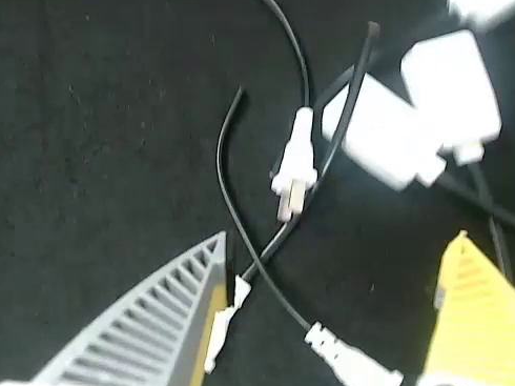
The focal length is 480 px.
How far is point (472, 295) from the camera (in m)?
0.100
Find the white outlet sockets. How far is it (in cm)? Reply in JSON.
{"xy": [452, 88], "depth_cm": 21.6}
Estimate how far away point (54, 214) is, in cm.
22.9
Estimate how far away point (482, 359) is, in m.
0.083
